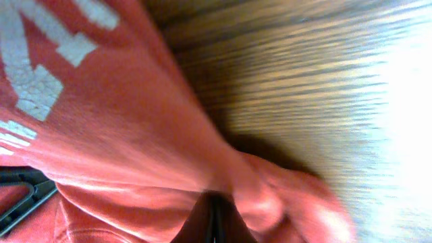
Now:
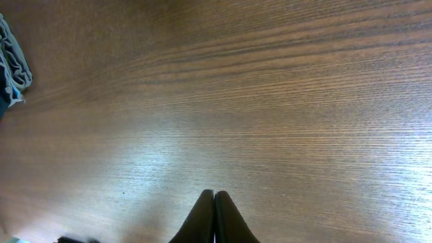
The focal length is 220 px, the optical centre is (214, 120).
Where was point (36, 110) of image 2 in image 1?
out of view
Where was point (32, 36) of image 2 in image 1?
out of view
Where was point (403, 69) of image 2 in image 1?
out of view
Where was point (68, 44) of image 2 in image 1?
out of view
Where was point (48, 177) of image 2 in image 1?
out of view
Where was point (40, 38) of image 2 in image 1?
out of view
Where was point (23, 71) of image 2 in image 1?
out of view
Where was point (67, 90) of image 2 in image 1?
out of view
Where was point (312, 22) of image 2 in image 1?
out of view
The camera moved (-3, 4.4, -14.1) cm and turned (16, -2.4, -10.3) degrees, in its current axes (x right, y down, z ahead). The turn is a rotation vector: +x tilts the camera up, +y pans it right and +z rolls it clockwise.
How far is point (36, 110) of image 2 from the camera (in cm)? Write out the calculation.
Match in image 1: out of view, so can't triangulate
Estimated depth: about 40.4 cm
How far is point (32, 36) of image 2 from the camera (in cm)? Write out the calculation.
Match in image 1: out of view, so can't triangulate
Estimated depth: about 34.3 cm
